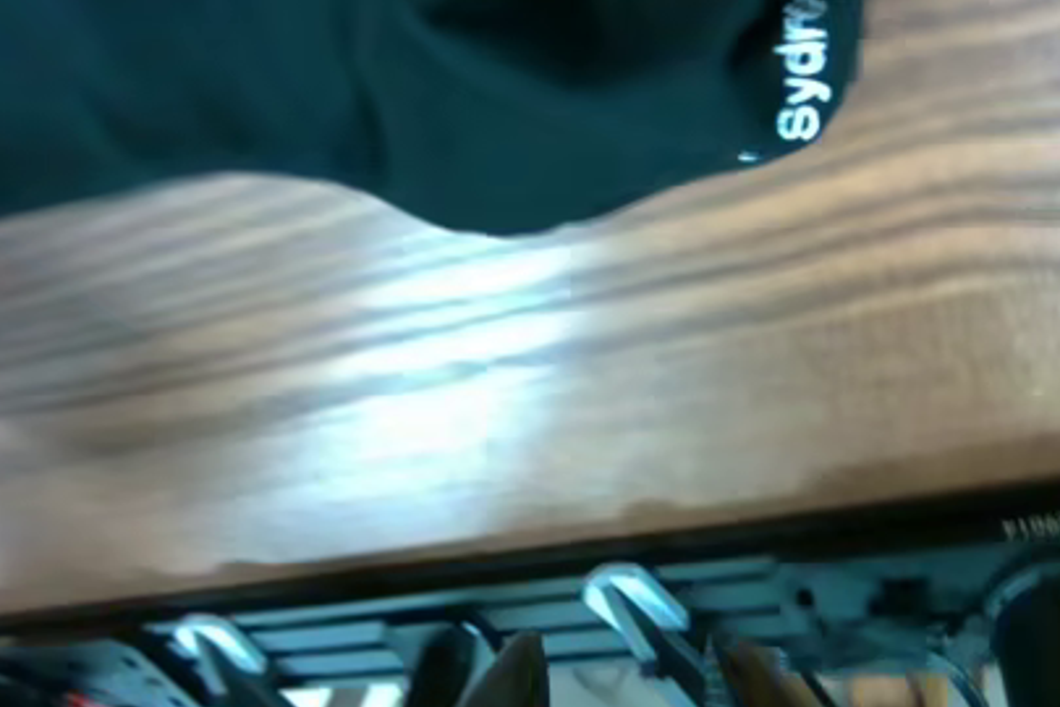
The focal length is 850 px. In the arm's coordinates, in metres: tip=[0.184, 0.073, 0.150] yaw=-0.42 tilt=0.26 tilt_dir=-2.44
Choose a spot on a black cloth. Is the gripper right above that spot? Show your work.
Black cloth: pixel (506, 58)
Spot straight below the gripper: (714, 164)
Gap right in the picture ≈ -0.050 m
Gap up in the picture ≈ 0.021 m
Picture right, in the arm's axes = (cos(yaw), sin(yaw)) = (cos(-0.42), sin(-0.42)) = (0.913, -0.408)
Picture up, in the arm's axes = (-sin(yaw), cos(yaw)) = (0.408, 0.913)
Move = gap right * picture right + gap up * picture up = -0.050 * (0.913, -0.408) + 0.021 * (0.408, 0.913) = (-0.037, 0.040) m
Target = tip + move = (0.184, 0.073) + (-0.037, 0.040) = (0.147, 0.113) m
Length of the move = sqrt((-0.037)^2 + 0.040^2) = 0.054 m
Lined up (within 0.02 m)? 0.054 >= 0.02, so no
